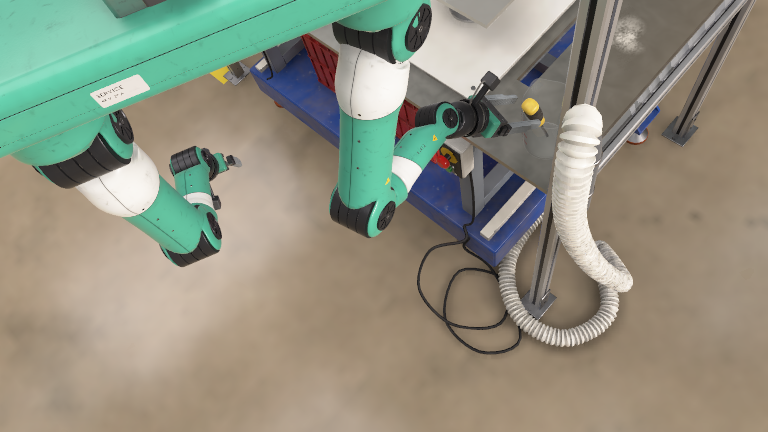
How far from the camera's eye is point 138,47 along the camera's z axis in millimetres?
559

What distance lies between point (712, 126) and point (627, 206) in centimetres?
44.4

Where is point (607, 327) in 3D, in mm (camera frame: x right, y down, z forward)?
(698, 348, 1917)

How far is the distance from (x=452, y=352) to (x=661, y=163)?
0.99 meters

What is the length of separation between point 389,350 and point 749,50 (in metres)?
1.73

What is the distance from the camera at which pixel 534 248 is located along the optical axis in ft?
6.89

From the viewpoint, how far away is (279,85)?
7.572ft

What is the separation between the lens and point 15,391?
218.8 cm

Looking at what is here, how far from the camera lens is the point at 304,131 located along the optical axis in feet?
8.06

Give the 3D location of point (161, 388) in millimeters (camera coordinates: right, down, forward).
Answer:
(-763, 592, 2105)

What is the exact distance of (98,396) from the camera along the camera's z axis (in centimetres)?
212.9

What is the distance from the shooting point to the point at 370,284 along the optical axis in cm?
214.0

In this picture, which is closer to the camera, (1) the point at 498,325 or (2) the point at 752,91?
(1) the point at 498,325

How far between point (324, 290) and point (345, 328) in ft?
0.53

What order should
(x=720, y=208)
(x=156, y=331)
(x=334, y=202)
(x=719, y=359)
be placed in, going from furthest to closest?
1. (x=156, y=331)
2. (x=720, y=208)
3. (x=719, y=359)
4. (x=334, y=202)

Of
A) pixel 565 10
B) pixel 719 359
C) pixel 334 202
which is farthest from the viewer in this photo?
pixel 719 359

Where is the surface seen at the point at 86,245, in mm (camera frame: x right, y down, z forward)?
(-1163, 115, 2398)

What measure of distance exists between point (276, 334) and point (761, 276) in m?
1.59

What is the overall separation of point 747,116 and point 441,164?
132.6cm

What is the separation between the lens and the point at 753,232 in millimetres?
2002

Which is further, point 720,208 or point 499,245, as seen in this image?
point 720,208

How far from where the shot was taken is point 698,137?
7.128 ft

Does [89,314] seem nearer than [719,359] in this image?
No
